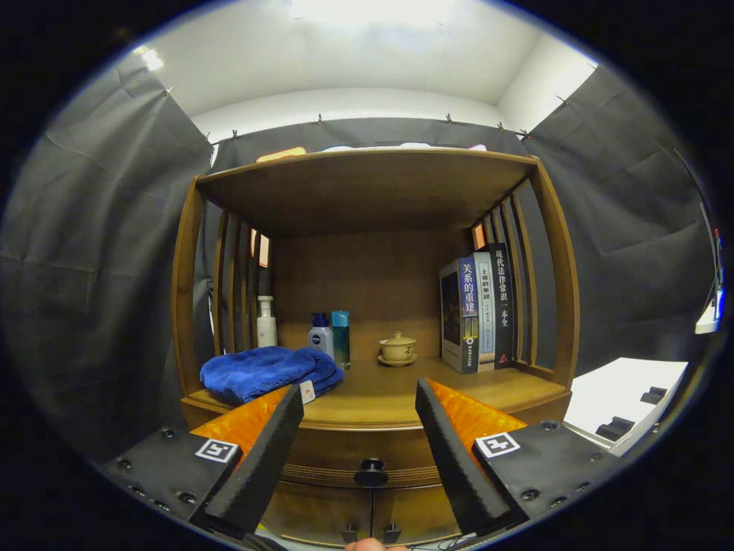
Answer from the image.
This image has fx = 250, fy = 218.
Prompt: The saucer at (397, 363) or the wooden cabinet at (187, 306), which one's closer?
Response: the wooden cabinet

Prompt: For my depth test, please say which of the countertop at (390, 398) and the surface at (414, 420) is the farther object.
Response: the countertop at (390, 398)

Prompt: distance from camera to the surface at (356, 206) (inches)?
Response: about 19.6 inches

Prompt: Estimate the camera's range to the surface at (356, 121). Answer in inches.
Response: about 43.4 inches

